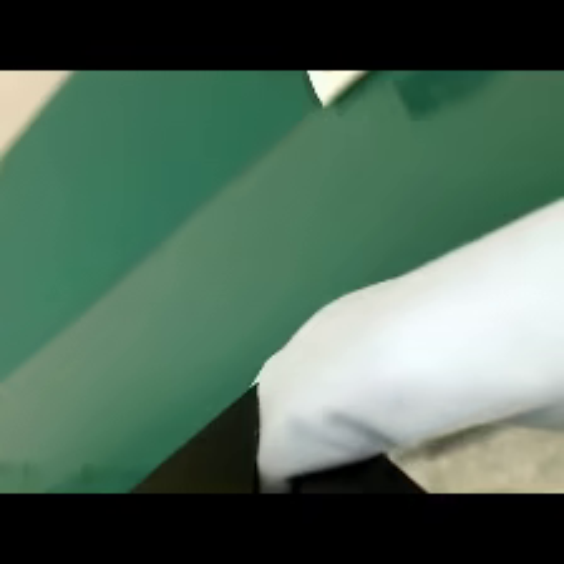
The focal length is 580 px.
[request] From this vantage point, how far off is the spot at (207, 477) (cm)?
[reply] 11 centimeters
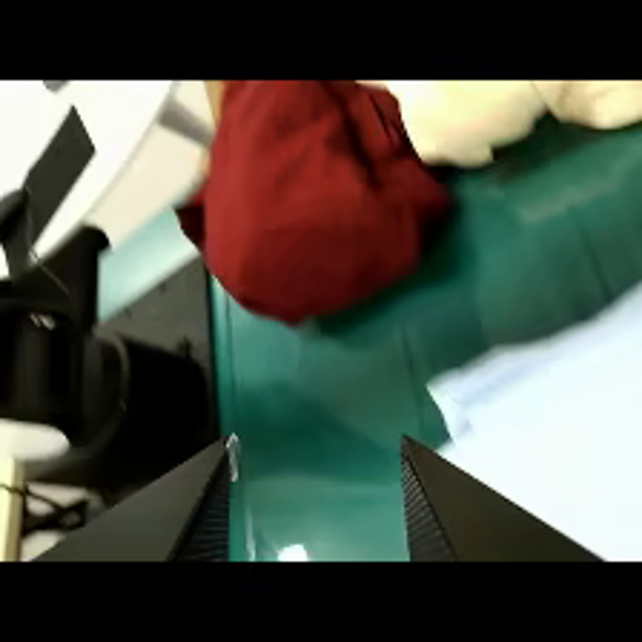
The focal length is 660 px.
[request] From this vantage point, how far off is the spot at (316, 411) (cm)?
[reply] 42 centimeters
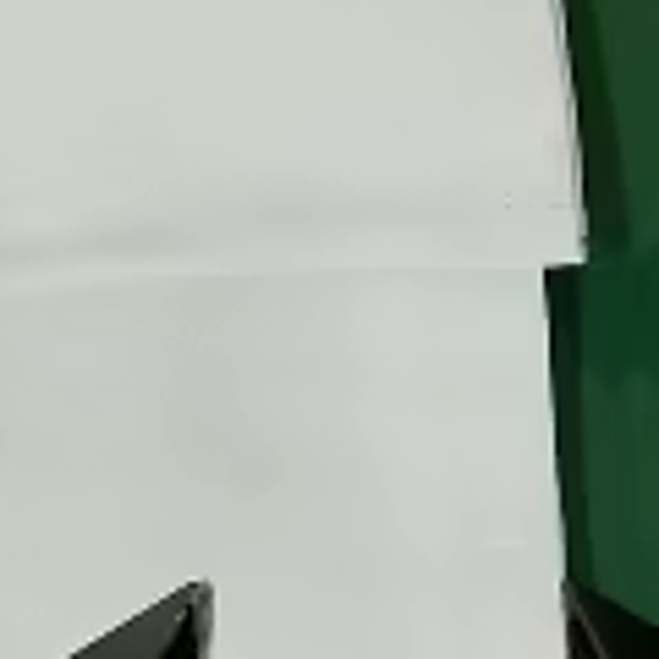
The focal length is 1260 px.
[request] From this vantage point, how far off is the spot at (145, 392) (cm)?
[reply] 32 centimeters
